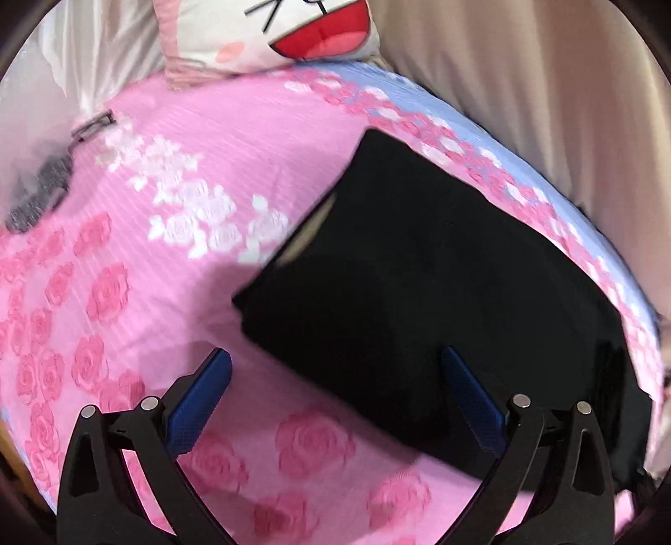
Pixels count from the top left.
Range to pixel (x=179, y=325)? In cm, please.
11.2 cm.
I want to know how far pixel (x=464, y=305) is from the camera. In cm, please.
12.9 cm.
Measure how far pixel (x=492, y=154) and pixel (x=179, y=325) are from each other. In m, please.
0.429 m.
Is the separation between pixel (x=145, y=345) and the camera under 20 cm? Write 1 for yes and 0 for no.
1
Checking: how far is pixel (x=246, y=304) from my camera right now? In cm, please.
12.2 cm.
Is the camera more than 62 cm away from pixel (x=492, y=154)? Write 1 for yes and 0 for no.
0
